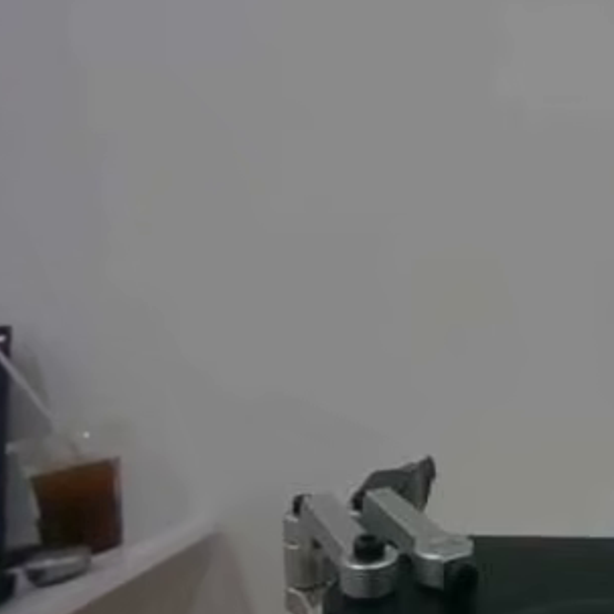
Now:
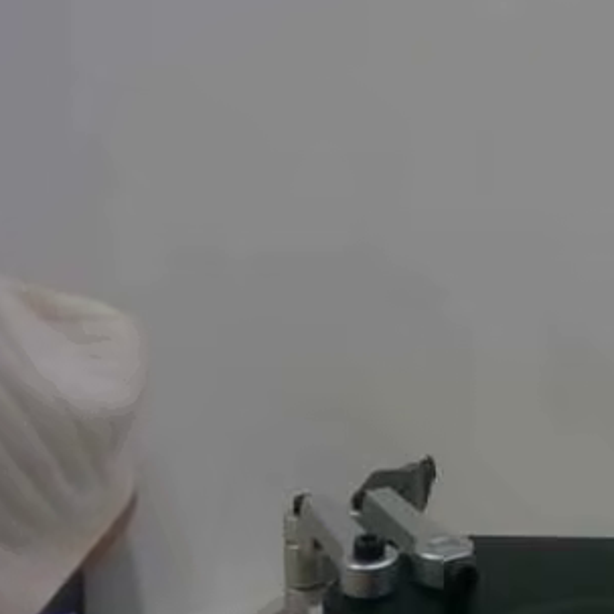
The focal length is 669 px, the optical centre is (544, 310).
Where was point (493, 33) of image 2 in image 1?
out of view
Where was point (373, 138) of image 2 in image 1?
[334, 71]
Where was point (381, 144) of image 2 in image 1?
[342, 79]
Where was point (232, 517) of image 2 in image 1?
[163, 441]
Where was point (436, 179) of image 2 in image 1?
[395, 120]
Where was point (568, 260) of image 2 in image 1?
[520, 214]
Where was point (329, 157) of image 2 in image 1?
[287, 85]
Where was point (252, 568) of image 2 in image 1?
[180, 492]
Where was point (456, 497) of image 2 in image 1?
[390, 438]
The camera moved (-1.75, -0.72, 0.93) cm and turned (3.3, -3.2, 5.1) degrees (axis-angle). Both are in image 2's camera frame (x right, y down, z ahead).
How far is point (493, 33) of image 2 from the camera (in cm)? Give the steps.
Same point in image 1: out of view, so can't triangulate
Estimated depth ~ 71.8 cm
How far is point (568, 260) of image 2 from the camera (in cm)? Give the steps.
Same point in image 1: (520, 214)
Lens distortion: small
Without the rotation = (520, 214) rotated by (-3.3, 3.2, -5.1) degrees = (551, 254)
Parallax in x = 551 - 568 = -17 px
Pixels from centre = 551 - 544 = 7 px
Depth = (focal length * move right - pixels from centre * move ahead) / parallax = (669 * (-1.75) - 7 * 0.93) / (-17) = (-1170.75 - 6.51) / (-17) = -1177.26 / (-17) = 69.3 cm
